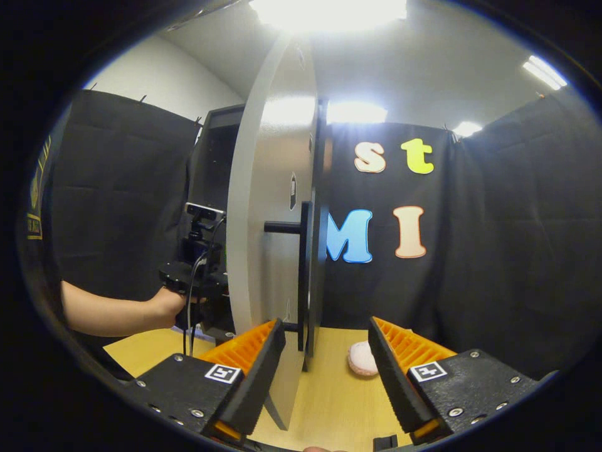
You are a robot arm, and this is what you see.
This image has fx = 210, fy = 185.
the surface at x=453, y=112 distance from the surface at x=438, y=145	0.616 metres
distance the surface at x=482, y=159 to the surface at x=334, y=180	0.901 metres
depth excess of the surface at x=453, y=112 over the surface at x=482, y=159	0.405 metres
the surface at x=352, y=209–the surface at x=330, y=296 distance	0.548 metres
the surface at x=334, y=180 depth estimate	1.145 metres
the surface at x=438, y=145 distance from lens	1.066 metres
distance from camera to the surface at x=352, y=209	1.082 metres
